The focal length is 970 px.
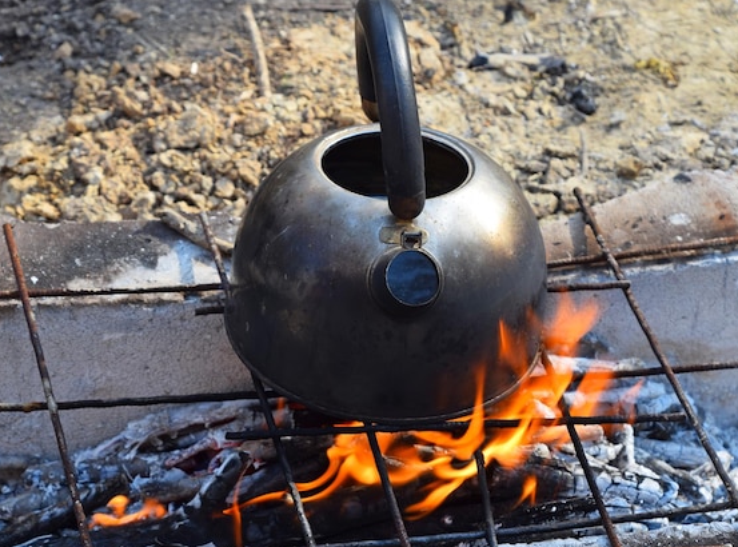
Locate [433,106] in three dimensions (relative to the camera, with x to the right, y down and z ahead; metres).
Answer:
(0.24, -0.62, 3.59)

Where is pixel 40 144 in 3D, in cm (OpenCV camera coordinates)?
(-114, -45, 337)

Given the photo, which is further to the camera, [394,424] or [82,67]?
[82,67]

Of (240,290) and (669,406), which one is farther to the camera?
(669,406)

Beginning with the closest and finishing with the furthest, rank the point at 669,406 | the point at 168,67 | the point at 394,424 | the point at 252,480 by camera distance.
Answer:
the point at 394,424, the point at 252,480, the point at 669,406, the point at 168,67

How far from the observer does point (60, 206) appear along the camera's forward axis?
10.2ft

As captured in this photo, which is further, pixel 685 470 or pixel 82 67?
pixel 82 67

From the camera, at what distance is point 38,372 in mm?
2687

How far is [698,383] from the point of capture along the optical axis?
3.05 m

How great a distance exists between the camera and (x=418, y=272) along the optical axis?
72.6 inches

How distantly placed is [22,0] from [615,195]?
256 centimetres

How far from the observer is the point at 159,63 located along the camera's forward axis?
3.66 meters

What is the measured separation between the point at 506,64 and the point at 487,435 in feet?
6.10

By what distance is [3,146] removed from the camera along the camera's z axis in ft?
11.1

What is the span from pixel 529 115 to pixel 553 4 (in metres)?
0.87

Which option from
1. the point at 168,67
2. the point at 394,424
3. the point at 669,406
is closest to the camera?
the point at 394,424

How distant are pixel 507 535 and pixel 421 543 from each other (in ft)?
0.70

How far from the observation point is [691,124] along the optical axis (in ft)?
11.5

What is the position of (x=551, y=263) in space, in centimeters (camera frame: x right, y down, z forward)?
(51, -3, 269)

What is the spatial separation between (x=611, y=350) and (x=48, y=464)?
1.71m

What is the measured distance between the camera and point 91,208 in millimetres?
3074

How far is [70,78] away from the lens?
145 inches

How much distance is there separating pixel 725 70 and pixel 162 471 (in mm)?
2716
